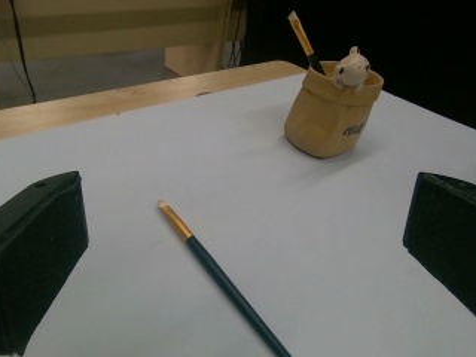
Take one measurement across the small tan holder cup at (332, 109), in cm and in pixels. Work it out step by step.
True span ~ 7.0 cm
Opposite edges: (297, 94), (364, 123)
Span in the image = sqrt((364 - 297)**2 + (123 - 94)**2) = 73 px
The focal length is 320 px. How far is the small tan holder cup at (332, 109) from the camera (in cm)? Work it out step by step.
Distance from the camera = focal length * true span / span in the image = 320 * 7.0 / 73 = 30.7 cm
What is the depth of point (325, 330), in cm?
18.2
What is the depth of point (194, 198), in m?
0.26
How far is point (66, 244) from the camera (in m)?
0.08
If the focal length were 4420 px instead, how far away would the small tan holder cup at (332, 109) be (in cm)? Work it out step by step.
Distance from the camera = focal length * true span / span in the image = 4420 * 7.0 / 73 = 423.8 cm
